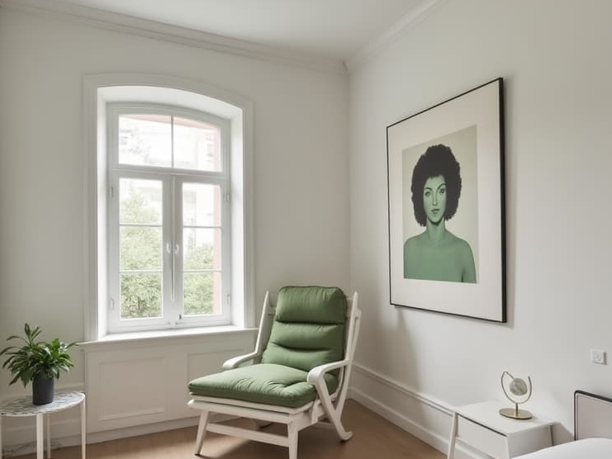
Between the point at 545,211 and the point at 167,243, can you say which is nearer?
the point at 545,211

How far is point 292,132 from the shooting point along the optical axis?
397 cm

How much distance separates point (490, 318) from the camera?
250 centimetres

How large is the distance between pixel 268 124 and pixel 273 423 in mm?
2293

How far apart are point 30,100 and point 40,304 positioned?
1.31 meters

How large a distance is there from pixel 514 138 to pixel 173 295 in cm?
266

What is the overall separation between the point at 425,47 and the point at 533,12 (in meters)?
0.89

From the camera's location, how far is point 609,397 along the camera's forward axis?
6.15 ft

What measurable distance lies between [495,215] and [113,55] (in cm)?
277

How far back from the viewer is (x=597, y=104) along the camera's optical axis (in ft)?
6.56

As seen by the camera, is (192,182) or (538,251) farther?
(192,182)

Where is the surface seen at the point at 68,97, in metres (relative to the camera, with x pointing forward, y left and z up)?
(3.34, 1.57, 0.86)

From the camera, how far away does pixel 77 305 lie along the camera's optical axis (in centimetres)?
326

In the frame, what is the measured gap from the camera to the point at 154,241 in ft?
12.2

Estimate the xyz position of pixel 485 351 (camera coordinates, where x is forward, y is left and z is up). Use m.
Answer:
(2.56, -1.02, -0.69)

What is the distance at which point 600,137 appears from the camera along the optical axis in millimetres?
1983

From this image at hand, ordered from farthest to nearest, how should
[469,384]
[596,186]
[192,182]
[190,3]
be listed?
[192,182], [190,3], [469,384], [596,186]

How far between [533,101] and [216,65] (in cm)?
238

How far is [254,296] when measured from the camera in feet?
12.2

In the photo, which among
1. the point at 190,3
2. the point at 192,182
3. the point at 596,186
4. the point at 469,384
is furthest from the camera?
the point at 192,182

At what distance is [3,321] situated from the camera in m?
3.08

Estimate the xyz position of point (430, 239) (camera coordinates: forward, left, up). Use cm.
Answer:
(300, -81, -7)

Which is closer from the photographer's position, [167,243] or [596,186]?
[596,186]
